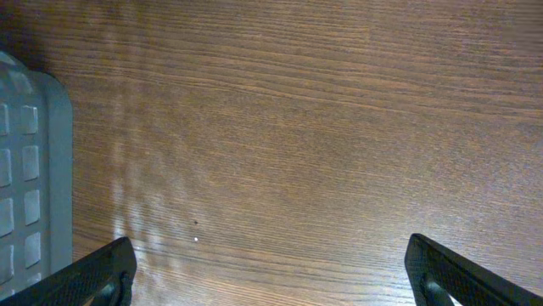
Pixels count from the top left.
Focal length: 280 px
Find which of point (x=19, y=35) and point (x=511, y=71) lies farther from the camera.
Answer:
Point (x=19, y=35), I'd say.
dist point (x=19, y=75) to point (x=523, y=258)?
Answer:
Somewhere around 0.417 meters.
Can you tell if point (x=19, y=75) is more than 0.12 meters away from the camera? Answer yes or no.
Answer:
Yes.
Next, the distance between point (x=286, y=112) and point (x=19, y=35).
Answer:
Around 0.267 meters.
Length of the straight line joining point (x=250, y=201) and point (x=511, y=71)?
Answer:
Somewhere around 0.226 meters.
